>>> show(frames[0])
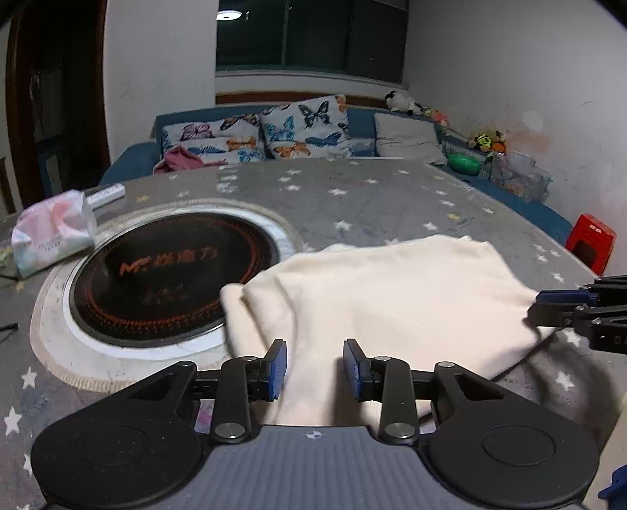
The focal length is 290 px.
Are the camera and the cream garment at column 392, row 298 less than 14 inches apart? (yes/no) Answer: Yes
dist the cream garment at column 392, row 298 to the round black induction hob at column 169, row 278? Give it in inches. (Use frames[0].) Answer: 8
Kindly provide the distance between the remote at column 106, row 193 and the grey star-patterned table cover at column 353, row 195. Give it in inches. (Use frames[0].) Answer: 16
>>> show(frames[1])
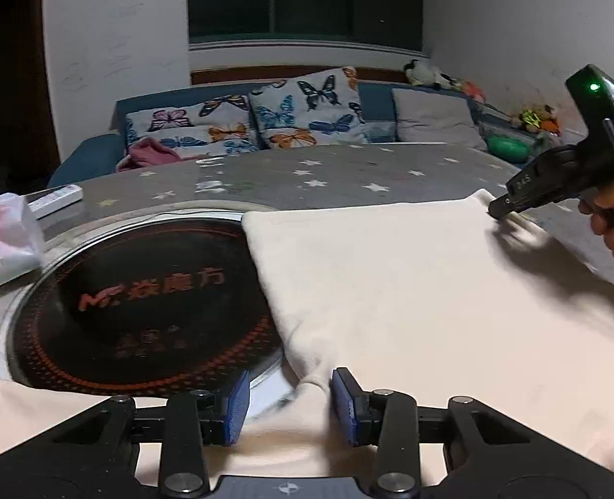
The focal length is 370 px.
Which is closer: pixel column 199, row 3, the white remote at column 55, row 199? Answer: white remote at column 55, row 199
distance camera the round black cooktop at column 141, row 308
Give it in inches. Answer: 9
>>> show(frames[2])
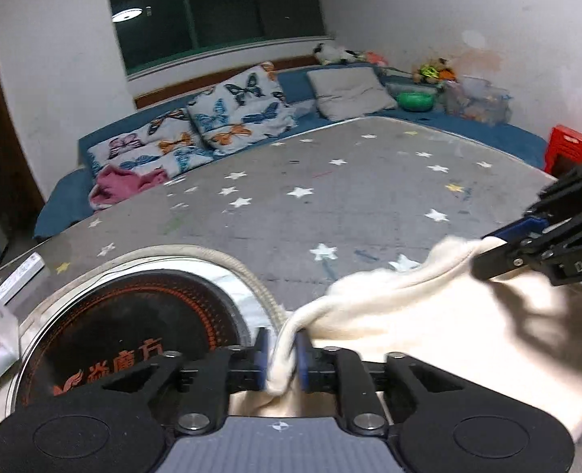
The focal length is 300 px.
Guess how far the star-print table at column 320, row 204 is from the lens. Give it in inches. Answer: 12
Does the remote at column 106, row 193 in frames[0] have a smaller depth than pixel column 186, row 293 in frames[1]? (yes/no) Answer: No
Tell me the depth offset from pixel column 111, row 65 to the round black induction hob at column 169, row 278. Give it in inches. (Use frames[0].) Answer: -34
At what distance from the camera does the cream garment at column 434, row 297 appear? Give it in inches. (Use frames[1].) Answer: 9
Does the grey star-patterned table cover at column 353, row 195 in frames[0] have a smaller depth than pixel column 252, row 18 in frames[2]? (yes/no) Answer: Yes
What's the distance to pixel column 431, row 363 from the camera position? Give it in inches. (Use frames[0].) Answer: 6
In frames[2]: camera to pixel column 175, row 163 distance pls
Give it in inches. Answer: 55
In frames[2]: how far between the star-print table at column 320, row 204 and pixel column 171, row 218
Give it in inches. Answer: 7
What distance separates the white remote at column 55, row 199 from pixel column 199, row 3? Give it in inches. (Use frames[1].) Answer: 96
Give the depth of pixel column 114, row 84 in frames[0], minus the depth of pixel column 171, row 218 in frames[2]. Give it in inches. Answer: 34
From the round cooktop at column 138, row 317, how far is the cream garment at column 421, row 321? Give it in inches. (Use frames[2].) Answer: 9
